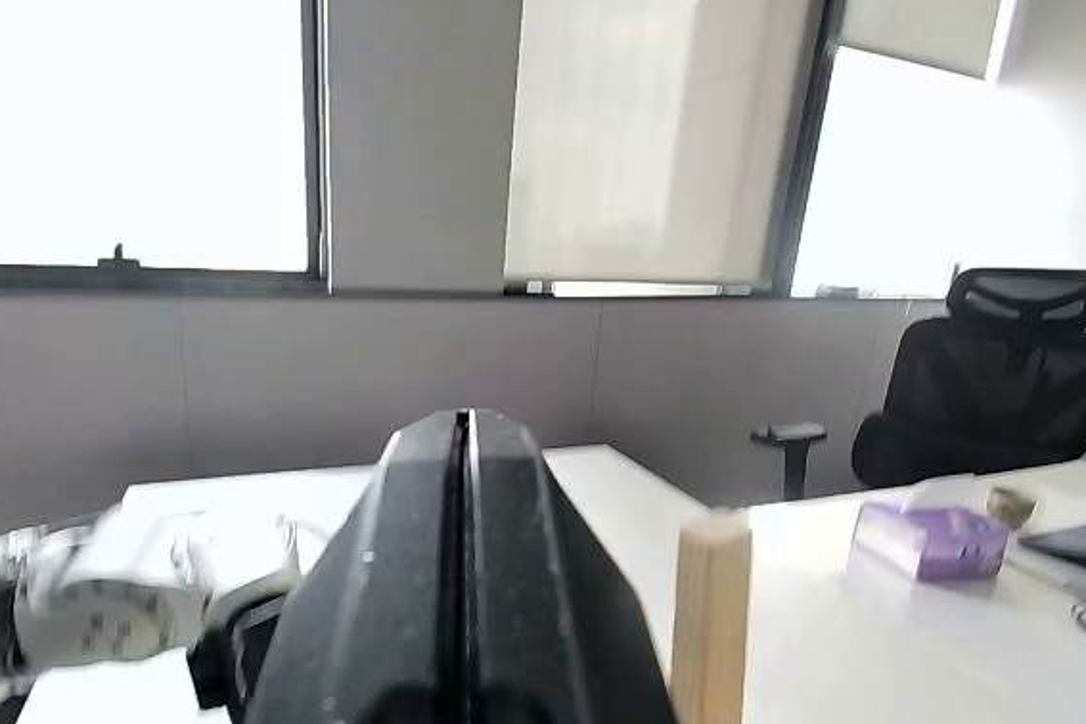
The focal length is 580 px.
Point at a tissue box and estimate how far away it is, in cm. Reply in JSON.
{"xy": [937, 543], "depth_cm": 65.1}
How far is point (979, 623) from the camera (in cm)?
56.2
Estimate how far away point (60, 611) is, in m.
0.257
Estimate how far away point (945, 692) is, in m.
0.468
